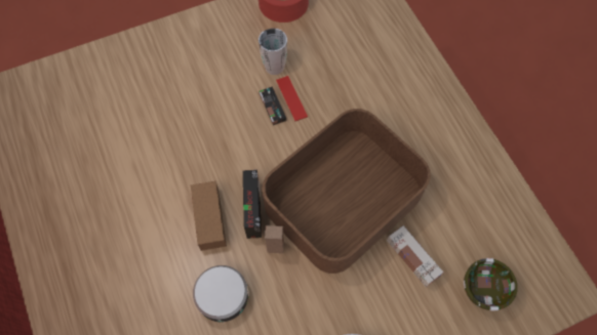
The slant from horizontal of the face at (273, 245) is 90 degrees.
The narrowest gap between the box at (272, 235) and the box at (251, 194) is 1.3 centimetres.
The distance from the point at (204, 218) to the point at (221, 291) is 12.5 centimetres.
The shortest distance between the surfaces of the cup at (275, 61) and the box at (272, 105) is 3.1 centimetres.
